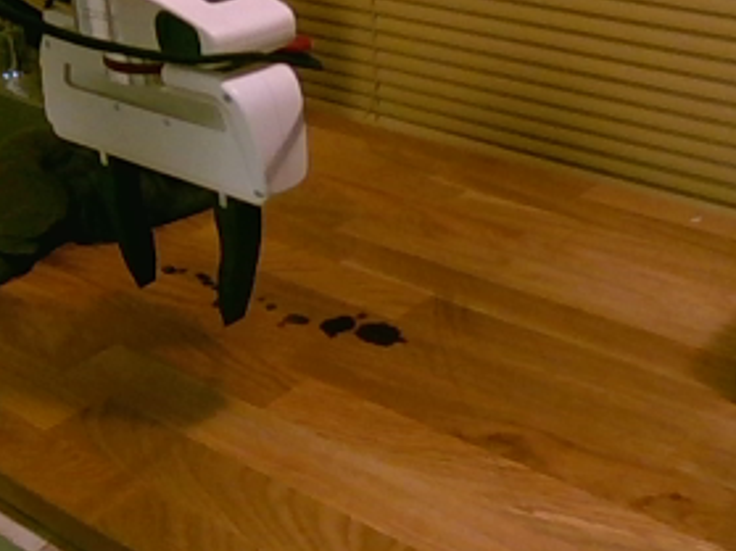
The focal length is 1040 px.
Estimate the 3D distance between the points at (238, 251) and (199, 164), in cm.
5.9
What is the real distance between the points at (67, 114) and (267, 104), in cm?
17.6
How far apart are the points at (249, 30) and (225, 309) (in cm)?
18.2
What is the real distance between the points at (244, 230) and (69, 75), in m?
0.150
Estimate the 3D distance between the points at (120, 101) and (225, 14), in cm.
11.3
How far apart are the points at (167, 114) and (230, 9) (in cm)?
8.1
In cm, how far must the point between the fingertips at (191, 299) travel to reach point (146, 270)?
4.1
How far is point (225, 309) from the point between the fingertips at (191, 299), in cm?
4.8
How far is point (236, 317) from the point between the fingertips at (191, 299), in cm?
4.9
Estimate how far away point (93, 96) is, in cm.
63.6
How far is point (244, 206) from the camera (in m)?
0.614
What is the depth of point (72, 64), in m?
0.640
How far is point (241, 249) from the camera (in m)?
0.632
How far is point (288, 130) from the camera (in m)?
0.573
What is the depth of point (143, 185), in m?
0.680
